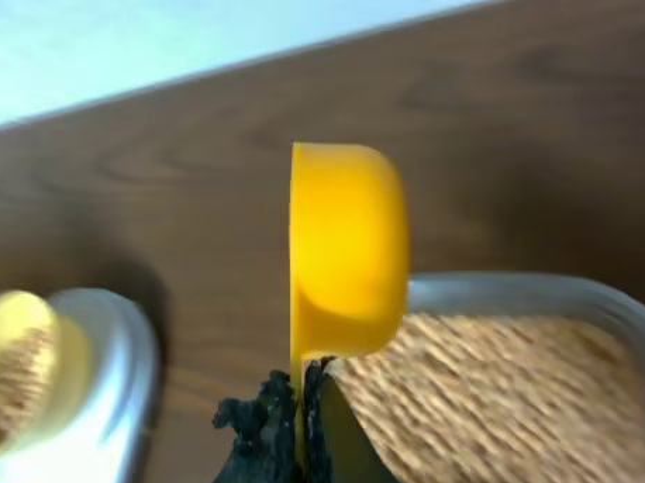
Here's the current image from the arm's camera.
Q: Suppose a fan blew on the bowl at (16, 311) from the side that faces the centre of the picture. Which way would it get pushed, right or left? Answer in JSON.
A: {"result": "left"}
Q: If the yellow scoop at (348, 203) rested centered on top of the bowl at (16, 311), would it hide the bowl at (16, 311) from a camera looking straight down? Answer in JSON.
A: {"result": "no"}
Q: Which would be more likely to stick out past the edges of a small coaster if placed on it, the bowl at (16, 311) or the yellow scoop at (348, 203)? Answer in JSON.
A: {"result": "the bowl"}
